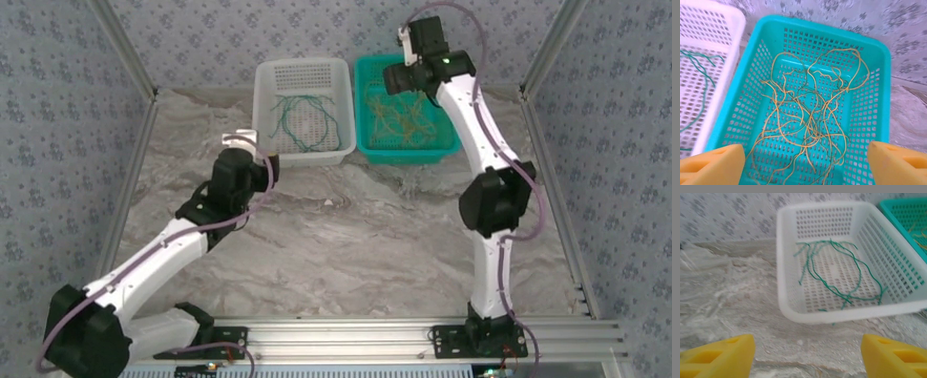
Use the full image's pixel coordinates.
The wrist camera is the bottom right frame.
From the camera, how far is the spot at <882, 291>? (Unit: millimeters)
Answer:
~348 mm.
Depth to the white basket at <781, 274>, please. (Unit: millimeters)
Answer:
~258 mm.
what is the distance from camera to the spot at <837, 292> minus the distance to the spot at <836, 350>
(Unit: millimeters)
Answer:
~73 mm.
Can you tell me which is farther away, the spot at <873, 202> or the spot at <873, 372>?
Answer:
The spot at <873, 202>.
